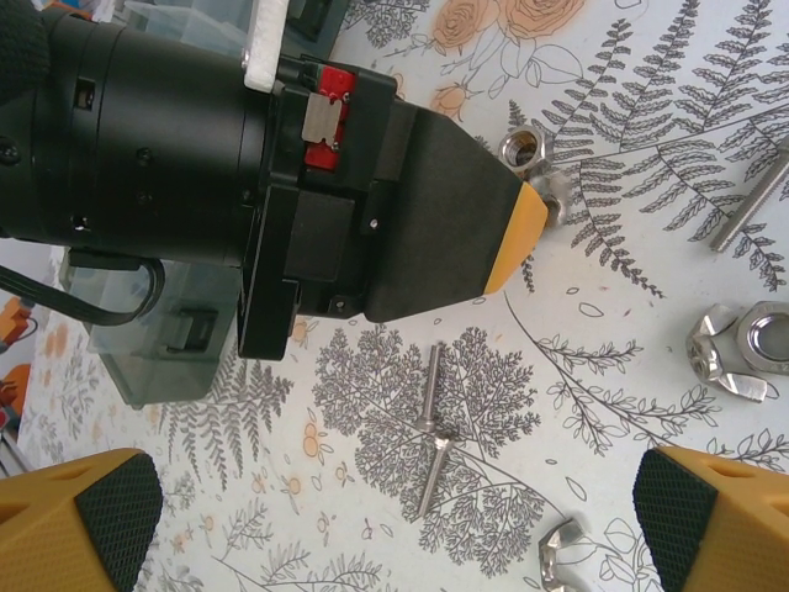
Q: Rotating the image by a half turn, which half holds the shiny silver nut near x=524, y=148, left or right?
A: Left.
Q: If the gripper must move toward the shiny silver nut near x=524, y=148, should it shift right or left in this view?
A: Right.
